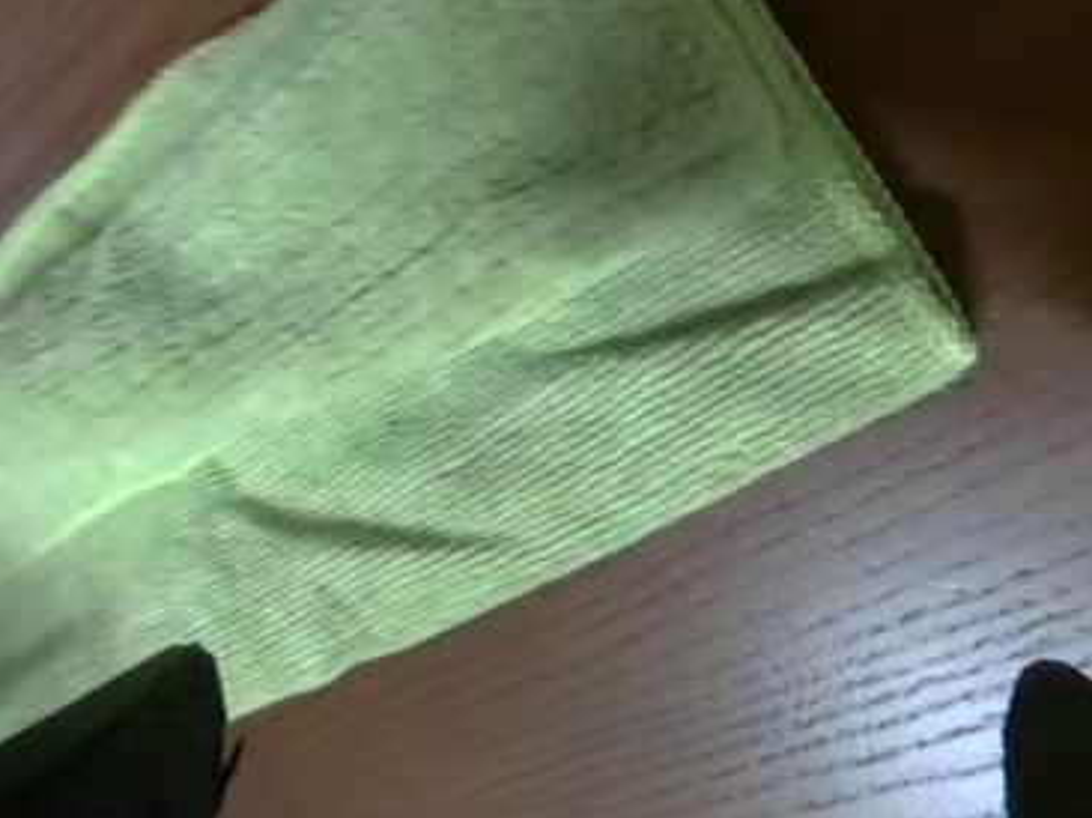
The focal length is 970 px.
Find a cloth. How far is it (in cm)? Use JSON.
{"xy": [469, 276], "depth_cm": 16.1}
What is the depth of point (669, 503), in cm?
16.6
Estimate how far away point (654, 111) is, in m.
0.143
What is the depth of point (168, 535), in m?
0.212
